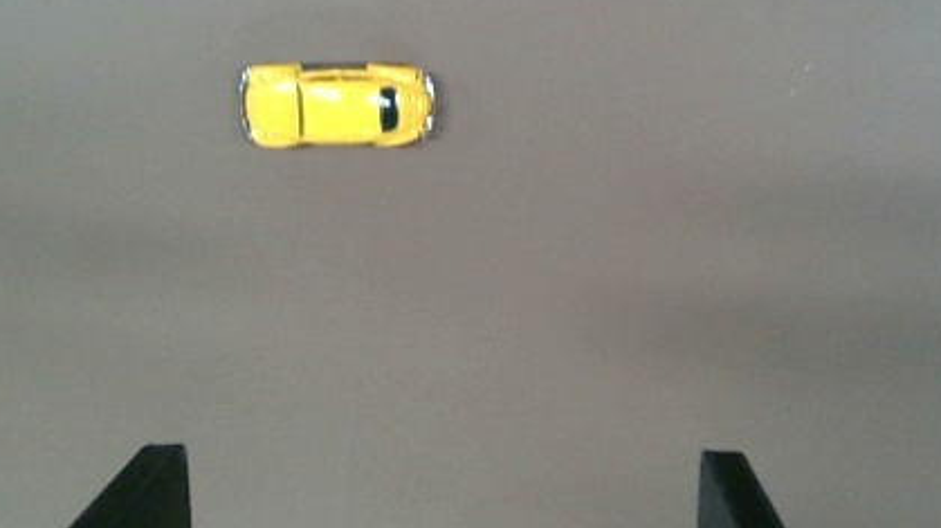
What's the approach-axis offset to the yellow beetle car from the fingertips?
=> 12.7 in
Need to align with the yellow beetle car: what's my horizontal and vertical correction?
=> left 4.2 in and up 2.0 in
